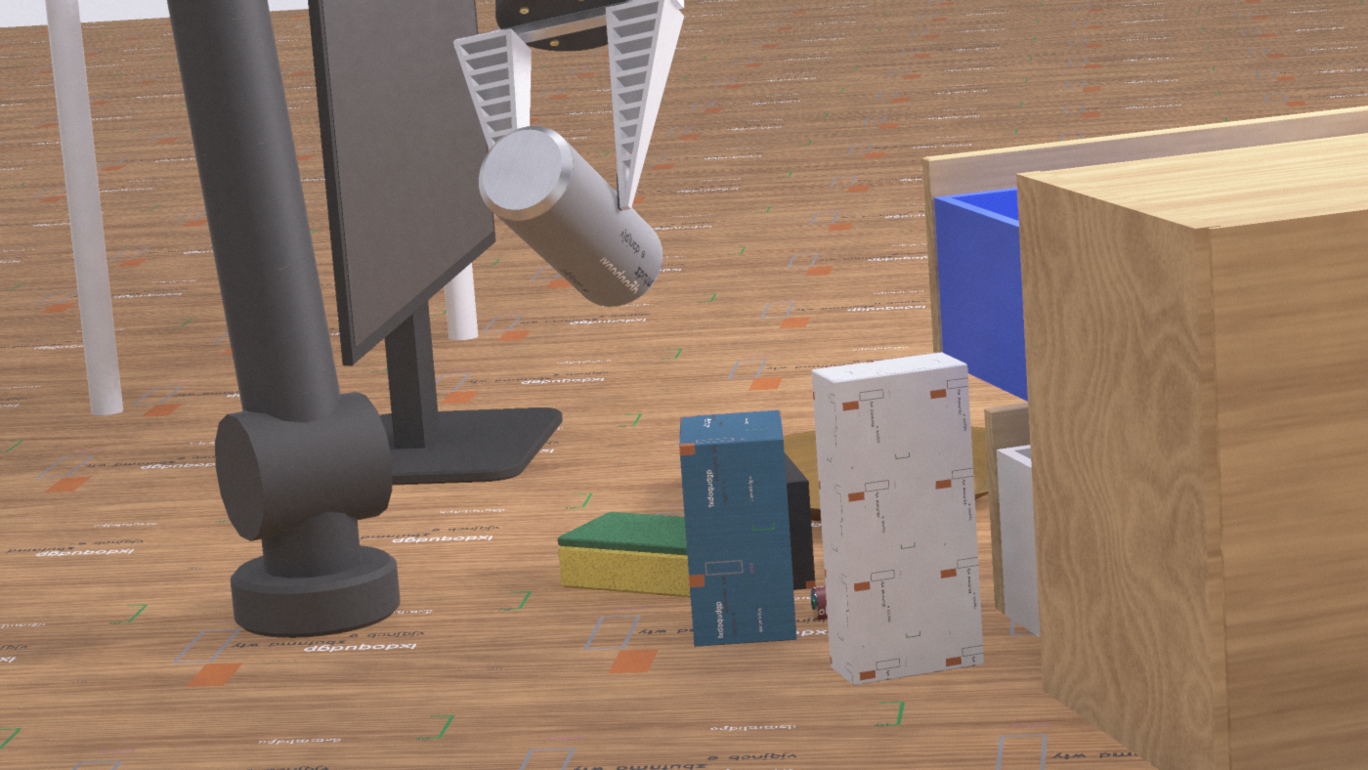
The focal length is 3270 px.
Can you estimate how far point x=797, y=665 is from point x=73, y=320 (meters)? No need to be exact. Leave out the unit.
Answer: 1.5
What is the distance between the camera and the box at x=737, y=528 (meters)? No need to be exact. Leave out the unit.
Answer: 2.0
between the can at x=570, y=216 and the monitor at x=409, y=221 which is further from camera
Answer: monitor
